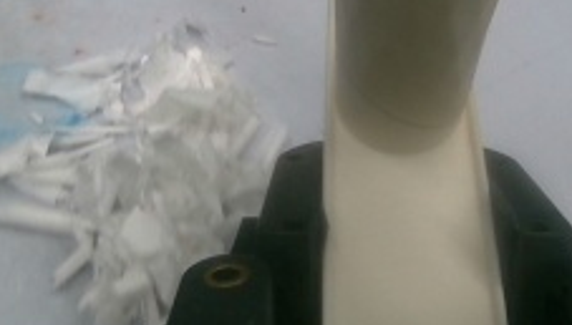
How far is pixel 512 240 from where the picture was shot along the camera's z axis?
0.078 metres

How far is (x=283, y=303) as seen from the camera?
7.9 cm

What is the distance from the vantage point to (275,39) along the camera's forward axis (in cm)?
28.4

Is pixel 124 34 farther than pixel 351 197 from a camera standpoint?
Yes

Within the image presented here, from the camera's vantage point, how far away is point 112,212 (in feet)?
0.711

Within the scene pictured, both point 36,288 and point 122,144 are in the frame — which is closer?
point 36,288

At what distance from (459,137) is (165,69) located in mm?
189

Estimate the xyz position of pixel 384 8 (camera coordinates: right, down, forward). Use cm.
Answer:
(1.4, -2.2, 7.8)

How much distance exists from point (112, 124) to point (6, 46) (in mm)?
66

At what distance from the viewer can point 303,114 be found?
0.841 ft

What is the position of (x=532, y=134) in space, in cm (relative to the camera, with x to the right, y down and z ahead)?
(12.7, -1.4, 27.0)

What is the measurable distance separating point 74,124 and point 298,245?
18.4 cm

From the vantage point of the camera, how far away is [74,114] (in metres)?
0.241

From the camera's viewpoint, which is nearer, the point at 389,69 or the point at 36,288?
the point at 389,69

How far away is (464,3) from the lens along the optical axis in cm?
7.6

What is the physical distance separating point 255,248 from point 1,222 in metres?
0.162

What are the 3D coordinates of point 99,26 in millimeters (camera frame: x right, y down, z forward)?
(-88, -65, 273)

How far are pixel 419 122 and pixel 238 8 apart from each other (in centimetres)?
21.7

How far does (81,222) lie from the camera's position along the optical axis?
212mm

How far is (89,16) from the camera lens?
0.907 feet

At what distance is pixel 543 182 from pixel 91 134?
0.205 meters

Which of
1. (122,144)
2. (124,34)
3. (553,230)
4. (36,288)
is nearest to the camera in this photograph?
(553,230)

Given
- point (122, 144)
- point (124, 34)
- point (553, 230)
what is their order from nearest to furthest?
point (553, 230)
point (122, 144)
point (124, 34)
